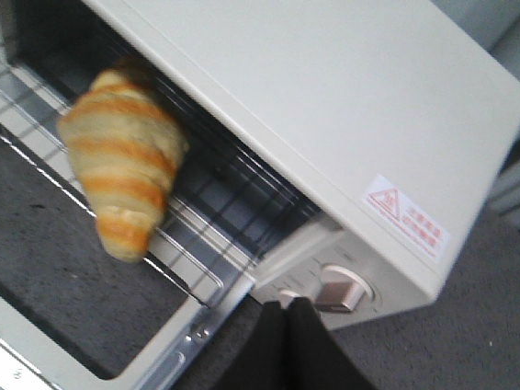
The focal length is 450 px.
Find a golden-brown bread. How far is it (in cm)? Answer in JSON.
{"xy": [128, 146], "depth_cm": 29.2}
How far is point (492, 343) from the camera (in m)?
0.506
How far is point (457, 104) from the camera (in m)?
0.319
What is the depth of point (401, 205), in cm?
25.8
